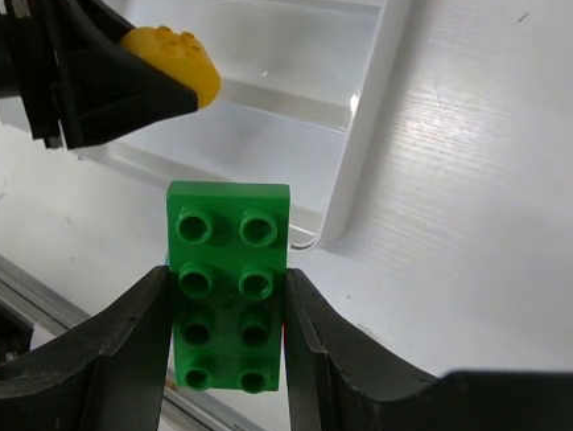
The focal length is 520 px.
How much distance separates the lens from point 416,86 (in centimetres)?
34.4

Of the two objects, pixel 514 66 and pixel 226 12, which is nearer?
pixel 514 66

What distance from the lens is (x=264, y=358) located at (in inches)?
5.81

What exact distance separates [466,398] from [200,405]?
460 mm

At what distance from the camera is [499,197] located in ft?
1.07

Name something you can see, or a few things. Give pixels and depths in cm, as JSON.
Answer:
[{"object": "green brick", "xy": [226, 283], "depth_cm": 13.8}]

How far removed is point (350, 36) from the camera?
36.0cm

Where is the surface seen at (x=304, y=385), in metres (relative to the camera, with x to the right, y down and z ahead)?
(0.003, 0.029, 0.090)

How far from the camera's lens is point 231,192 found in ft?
0.44

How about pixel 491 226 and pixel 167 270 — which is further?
pixel 491 226

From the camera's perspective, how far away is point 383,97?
13.95 inches

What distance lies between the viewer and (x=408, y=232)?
1.162 feet

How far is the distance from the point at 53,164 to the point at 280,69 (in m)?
0.29

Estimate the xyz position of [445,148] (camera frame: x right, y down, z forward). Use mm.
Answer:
(101, -43, 339)

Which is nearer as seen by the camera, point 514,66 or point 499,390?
point 499,390

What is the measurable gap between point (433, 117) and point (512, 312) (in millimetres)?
131

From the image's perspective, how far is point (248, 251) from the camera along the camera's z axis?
135mm

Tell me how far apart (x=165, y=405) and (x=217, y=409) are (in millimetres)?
59
